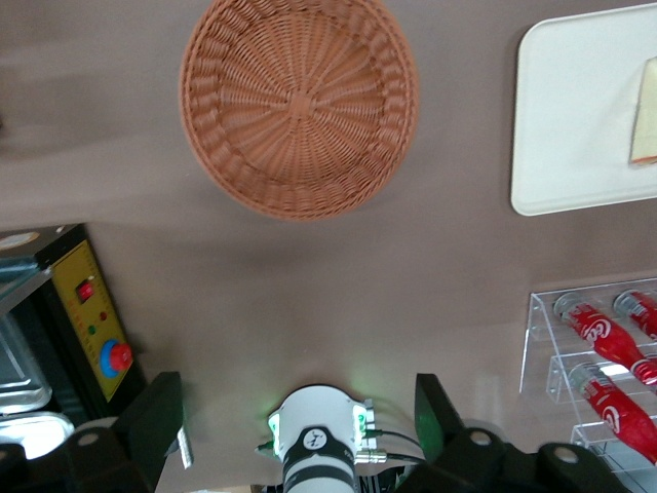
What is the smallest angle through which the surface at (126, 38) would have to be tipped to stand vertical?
90°.
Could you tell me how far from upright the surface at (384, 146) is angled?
34°.
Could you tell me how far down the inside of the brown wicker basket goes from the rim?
0.047m.
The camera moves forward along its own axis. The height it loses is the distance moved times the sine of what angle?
66°.
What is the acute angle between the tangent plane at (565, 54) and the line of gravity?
89°.
